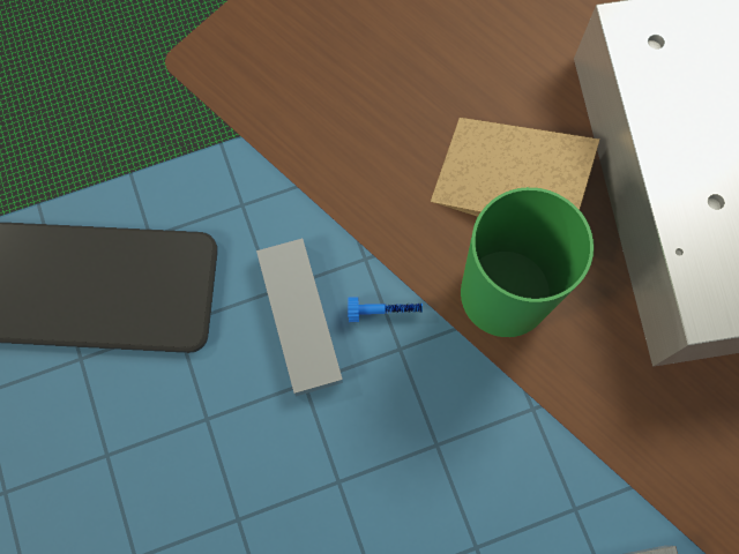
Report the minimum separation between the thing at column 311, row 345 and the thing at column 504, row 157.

8.1 cm

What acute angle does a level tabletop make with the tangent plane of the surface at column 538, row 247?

88°

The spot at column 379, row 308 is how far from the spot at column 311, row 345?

4.5 cm

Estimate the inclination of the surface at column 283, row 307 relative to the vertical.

90°

